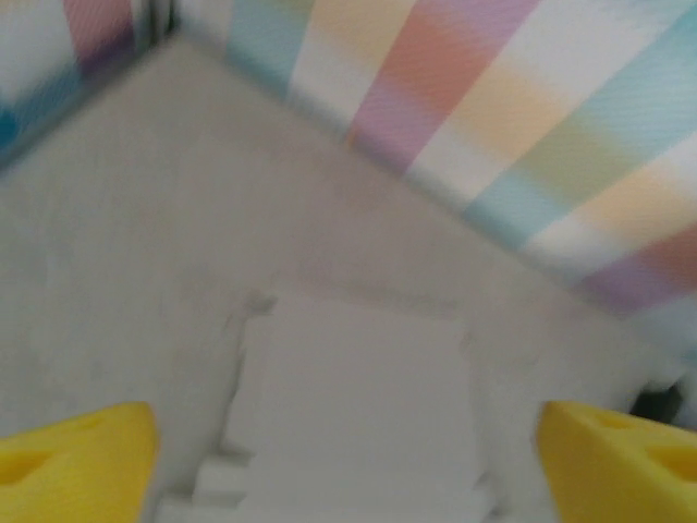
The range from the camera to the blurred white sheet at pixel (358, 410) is 38.4 cm.
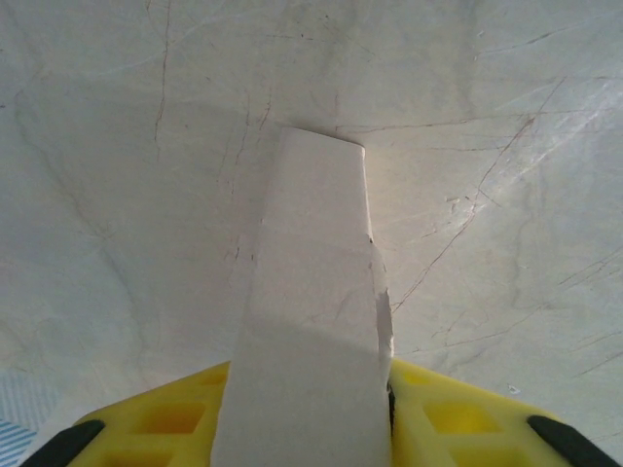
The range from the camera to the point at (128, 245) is 19.2 cm.
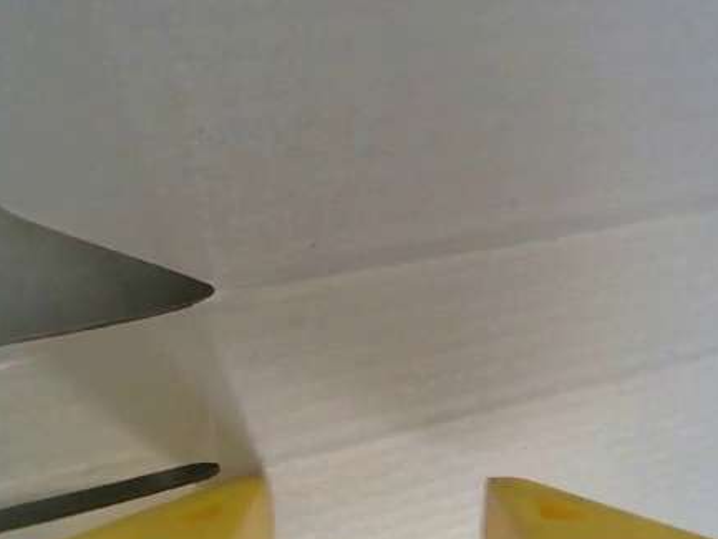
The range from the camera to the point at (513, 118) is 9.6 cm.
